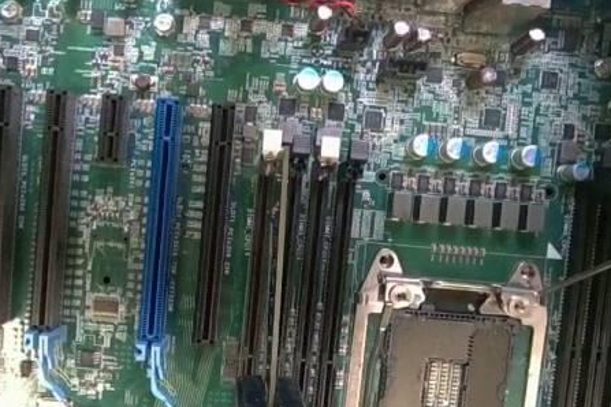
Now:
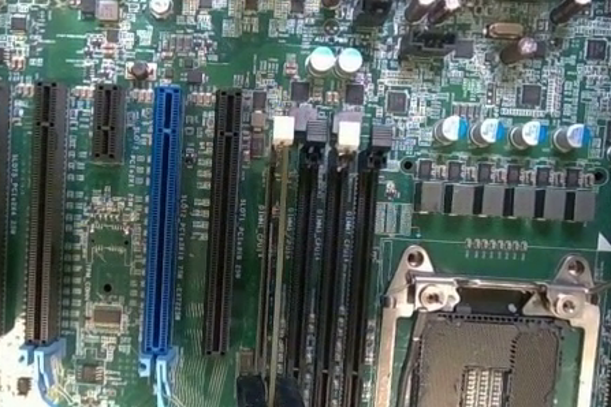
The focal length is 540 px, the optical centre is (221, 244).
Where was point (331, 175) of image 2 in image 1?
[313, 183]
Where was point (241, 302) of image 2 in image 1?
[228, 296]
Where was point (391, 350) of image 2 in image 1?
[363, 342]
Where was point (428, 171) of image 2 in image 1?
[400, 182]
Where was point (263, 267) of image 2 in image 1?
[250, 264]
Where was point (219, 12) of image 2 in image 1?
[217, 33]
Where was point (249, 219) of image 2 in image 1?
[238, 220]
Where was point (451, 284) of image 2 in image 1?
[418, 284]
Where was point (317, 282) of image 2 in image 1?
[298, 279]
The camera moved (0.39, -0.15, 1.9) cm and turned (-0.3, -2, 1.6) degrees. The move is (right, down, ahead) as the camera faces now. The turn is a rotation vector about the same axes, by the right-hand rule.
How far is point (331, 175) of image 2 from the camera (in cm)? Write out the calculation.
Same point in image 1: (313, 183)
Lens distortion: small
Without the rotation = (313, 183) rotated by (0.3, 2, -1.6) degrees = (331, 177)
Parallax in y = 177 - 175 = 2 px, too small to triangulate
Depth by eye ≈ 18.3 cm
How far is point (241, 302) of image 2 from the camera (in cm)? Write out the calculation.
Same point in image 1: (228, 296)
Lens distortion: small
Without the rotation = (228, 296) rotated by (0.3, 2, -1.6) degrees = (248, 293)
Parallax in y = 293 - 302 = -9 px, too small to triangulate
Depth by eye ≈ 18.9 cm
